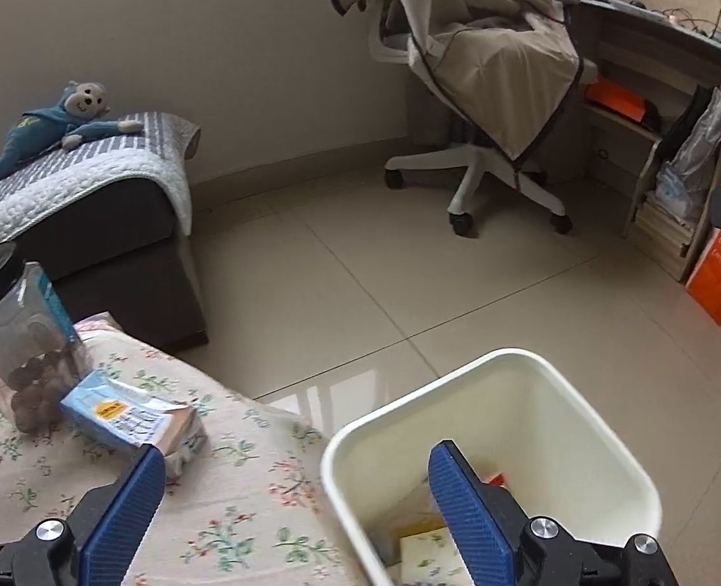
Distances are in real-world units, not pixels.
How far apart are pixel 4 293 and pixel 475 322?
2.430 ft

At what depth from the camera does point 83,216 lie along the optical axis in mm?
441

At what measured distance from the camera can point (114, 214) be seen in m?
0.47

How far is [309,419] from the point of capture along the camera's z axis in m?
0.59

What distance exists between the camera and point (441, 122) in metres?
1.26

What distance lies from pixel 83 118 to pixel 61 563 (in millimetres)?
889

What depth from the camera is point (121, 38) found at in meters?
0.74

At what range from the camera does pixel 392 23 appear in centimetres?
90.6

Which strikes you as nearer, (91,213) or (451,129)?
(91,213)

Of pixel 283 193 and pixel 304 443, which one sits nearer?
pixel 304 443

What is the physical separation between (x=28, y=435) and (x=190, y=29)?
1.05 metres

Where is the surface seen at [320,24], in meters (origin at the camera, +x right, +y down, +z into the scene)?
(-0.082, -0.824, 0.997)

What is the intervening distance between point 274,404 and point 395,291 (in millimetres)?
354

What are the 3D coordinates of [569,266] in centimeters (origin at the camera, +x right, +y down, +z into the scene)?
(53.8, -8.3, 91.3)

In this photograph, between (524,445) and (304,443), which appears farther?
(524,445)

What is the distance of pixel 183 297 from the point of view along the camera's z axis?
0.61 metres

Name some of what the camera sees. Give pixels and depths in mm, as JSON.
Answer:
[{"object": "light blue carton", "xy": [133, 416], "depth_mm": 253}, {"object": "white trash bin", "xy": [549, 384], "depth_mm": 317}, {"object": "floral table", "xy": [203, 563], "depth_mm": 195}, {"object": "blue plush monkey", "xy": [55, 128], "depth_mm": 596}]

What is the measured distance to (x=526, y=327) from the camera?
0.75 m
